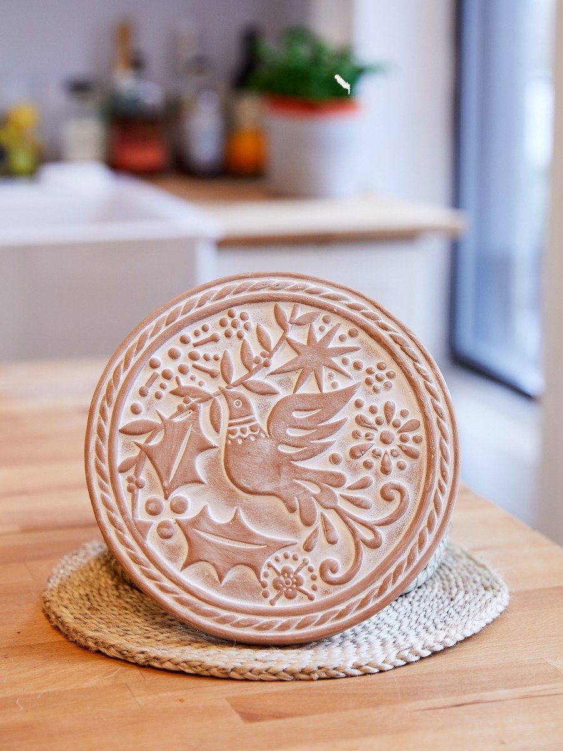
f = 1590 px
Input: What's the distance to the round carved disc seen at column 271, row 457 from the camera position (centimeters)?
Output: It's about 88.7 cm away.
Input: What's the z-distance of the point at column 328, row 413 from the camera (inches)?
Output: Maybe 35.1 in.
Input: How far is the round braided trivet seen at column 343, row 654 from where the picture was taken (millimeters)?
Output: It's about 863 mm away.
